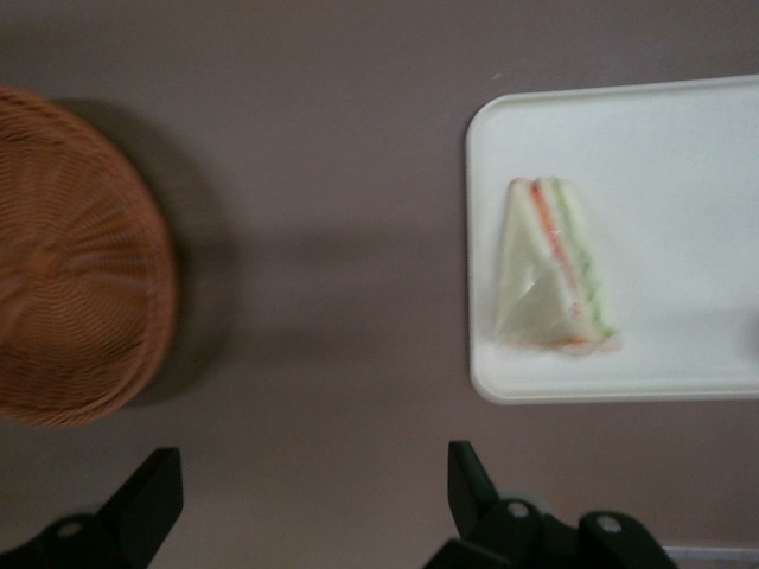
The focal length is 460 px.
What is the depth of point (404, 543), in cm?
48.6
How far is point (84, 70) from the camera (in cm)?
39.6
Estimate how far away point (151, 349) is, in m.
0.397
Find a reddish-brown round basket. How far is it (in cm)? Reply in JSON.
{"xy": [64, 262], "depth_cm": 42.4}
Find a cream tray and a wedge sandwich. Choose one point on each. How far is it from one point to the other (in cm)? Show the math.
Cream tray: at (664, 130), depth ~ 36.8 cm
Wedge sandwich: at (553, 267), depth ~ 39.9 cm
Difference across the image ~ 13.4 cm
Depth difference = 39.9 - 36.8 = 3.1 cm
Total distance = sqrt(difference across the image**2 + depth difference**2) = sqrt(13.4**2 + 3.1**2) = 13.8 cm
